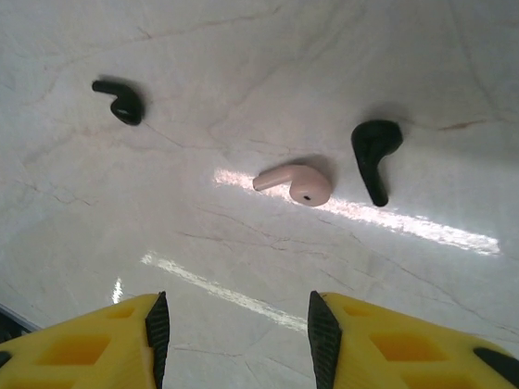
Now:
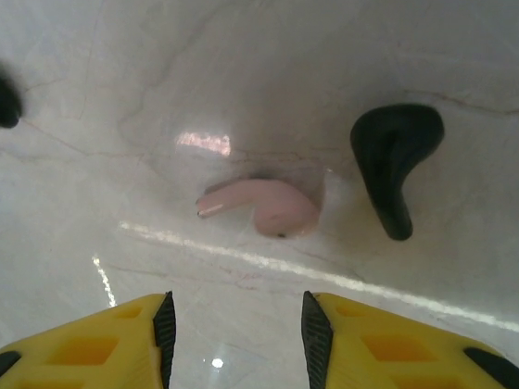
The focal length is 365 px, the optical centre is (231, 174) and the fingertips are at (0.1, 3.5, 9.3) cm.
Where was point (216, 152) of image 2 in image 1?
[270, 147]
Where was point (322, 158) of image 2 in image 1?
[336, 152]
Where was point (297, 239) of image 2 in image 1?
[317, 209]
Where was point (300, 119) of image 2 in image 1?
[323, 128]
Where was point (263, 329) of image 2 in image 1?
[287, 284]
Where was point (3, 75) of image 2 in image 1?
[138, 92]
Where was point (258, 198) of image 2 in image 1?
[293, 178]
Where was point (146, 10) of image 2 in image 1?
[239, 61]
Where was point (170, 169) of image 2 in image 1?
[238, 159]
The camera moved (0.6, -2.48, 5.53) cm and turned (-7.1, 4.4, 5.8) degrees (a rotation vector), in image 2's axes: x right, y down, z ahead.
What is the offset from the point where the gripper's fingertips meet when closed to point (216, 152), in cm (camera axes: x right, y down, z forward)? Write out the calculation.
Same point in image 1: (270, 147)
Lens distortion: small
With the camera's turn undone = (270, 147) rotated by (7.1, -4.4, -5.8) degrees = (237, 99)
Shift in y = 99 - 152 = -53 px
Pixels from centre = 99 - 174 = -75 px
Depth = (focal length × move down - pixels from centre × move ahead) / shift = (365 × (-2.48) - (-75) × 5.53) / (-53) = (-905.2 - (-414.75)) / (-53) = -490.45 / (-53) = 9.3 cm
Right of the camera = (x - centre x) × depth / focal length = (216 - 231) × 9.3 / 365 = -0.4 cm
Down from the camera = (y - centre y) × depth / focal length = (152 - 174) × 9.3 / 365 = -0.6 cm
Offset = (right, down, depth) - fingertips = (-0.4, -0.6, 9.3) - (0.1, 3.5, 9.3) = (-0.5, -4.1, 0.0) cm
Between the fingers? no
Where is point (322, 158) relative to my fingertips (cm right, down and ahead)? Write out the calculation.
Same point in image 1: (336, 152)
Lens distortion: small
With the camera's turn undone = (336, 152) rotated by (7.1, -4.4, -5.8) degrees = (303, 98)
Shift in y = 98 - 158 = -60 px
Pixels from centre = 98 - 174 = -76 px
Depth = (focal length × move down - pixels from centre × move ahead) / shift = (365 × (-2.48) - (-76) × 5.53) / (-60) = (-905.2 - (-420.28)) / (-60) = -484.92 / (-60) = 8.1 cm
Right of the camera = (x - centre x) × depth / focal length = (322 - 231) × 8.1 / 365 = 2.0 cm
Down from the camera = (y - centre y) × depth / focal length = (158 - 174) × 8.1 / 365 = -0.4 cm
Offset = (right, down, depth) - fingertips = (2.0, -0.4, 8.1) - (0.1, 3.5, 9.3) = (1.9, -3.9, -1.2) cm
Between the fingers? no
